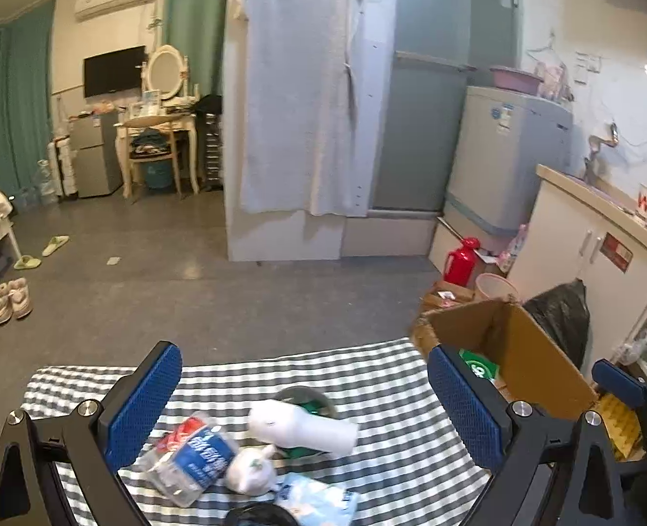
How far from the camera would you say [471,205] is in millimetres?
1350

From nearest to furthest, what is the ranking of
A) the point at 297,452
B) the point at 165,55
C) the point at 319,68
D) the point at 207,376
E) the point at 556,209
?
the point at 297,452, the point at 207,376, the point at 556,209, the point at 319,68, the point at 165,55

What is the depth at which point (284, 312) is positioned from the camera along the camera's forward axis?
1.274 meters

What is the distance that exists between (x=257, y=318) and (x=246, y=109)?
34.59 inches

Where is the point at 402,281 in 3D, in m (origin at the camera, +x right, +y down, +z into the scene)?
(0.419, 0.096, 1.558)

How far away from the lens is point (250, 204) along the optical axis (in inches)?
52.44

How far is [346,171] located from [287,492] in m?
1.343

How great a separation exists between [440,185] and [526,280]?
2.388ft

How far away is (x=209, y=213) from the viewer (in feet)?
6.666

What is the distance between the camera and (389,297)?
56.43 inches

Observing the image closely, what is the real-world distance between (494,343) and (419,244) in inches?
51.14

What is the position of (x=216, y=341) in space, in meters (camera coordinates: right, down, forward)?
(-0.413, 0.306, 1.087)

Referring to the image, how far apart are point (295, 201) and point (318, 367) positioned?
1.129 meters

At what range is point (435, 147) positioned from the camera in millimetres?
1452

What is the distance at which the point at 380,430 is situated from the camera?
0.980 ft

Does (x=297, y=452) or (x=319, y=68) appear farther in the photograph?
(x=319, y=68)

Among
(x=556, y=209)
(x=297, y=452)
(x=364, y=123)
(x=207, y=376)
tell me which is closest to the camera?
(x=297, y=452)

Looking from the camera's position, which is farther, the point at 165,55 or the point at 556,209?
the point at 165,55

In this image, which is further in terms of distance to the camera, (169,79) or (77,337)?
(169,79)

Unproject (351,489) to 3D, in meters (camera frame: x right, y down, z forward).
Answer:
(0.033, 0.228, 0.239)

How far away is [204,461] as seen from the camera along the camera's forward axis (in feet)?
0.663

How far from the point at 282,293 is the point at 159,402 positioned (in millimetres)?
1306

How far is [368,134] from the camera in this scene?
135.4 cm
